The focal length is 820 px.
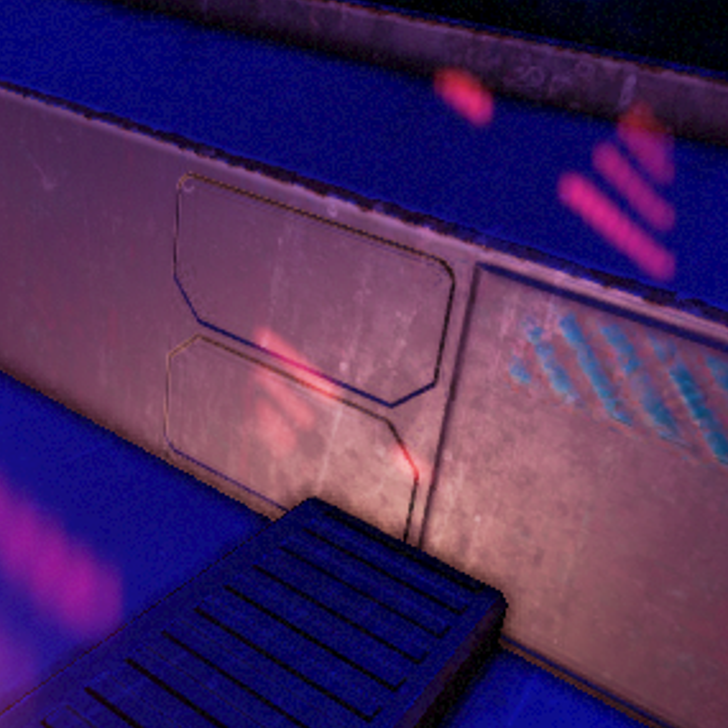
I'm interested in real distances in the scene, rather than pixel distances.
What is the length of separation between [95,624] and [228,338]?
0.52m

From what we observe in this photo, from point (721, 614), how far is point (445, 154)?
33.4 inches

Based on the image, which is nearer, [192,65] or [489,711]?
[489,711]

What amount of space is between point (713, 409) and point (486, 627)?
0.50 meters

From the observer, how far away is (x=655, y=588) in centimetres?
119

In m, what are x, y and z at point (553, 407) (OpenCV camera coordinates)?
(0.28, 0.06, 1.19)

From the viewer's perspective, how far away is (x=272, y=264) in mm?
1419

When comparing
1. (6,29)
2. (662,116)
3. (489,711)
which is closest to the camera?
(489,711)

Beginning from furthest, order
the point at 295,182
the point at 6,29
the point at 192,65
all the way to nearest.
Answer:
the point at 6,29, the point at 192,65, the point at 295,182

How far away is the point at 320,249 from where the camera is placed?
1.35 m

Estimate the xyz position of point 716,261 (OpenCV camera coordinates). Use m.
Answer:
(0.50, -0.15, 1.11)

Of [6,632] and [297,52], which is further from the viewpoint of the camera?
[297,52]

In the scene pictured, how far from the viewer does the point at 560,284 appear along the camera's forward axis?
3.70 feet

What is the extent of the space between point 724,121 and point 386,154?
621 mm

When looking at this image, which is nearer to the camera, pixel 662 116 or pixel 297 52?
pixel 662 116

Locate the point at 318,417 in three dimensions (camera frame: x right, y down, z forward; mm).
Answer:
(-74, 89, 1464)

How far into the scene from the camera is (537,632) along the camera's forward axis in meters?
1.33

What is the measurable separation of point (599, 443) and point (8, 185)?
1.33 meters

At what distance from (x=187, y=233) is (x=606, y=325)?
793mm

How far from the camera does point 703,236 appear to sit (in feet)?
3.84

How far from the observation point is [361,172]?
1352mm

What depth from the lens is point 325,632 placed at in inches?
48.4

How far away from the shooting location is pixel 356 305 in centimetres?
134
